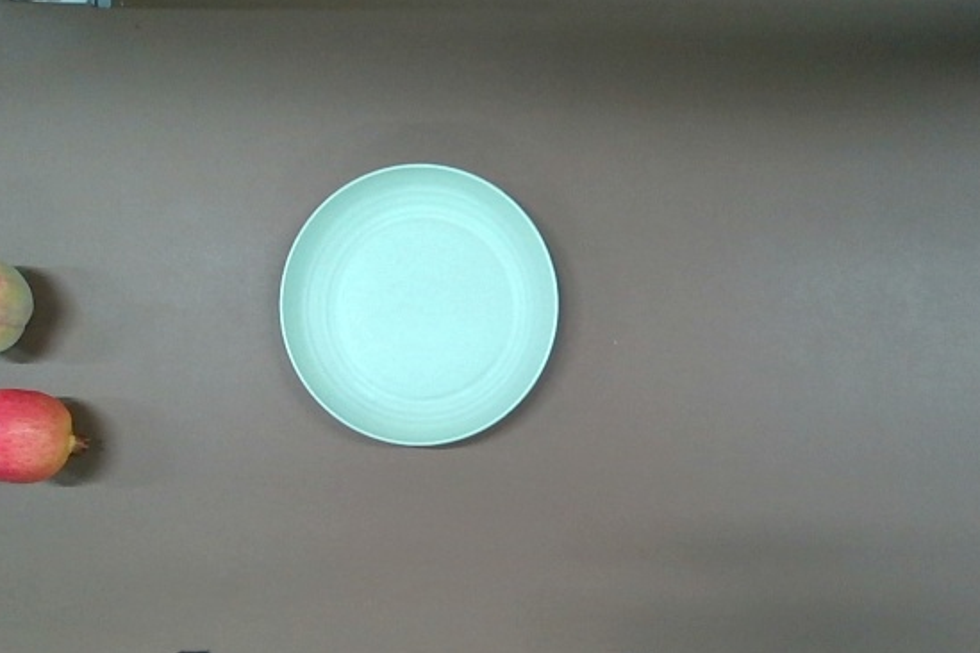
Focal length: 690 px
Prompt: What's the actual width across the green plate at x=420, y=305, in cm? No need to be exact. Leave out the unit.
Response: 23

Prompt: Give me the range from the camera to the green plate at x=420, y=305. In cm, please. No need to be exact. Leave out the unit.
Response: 58

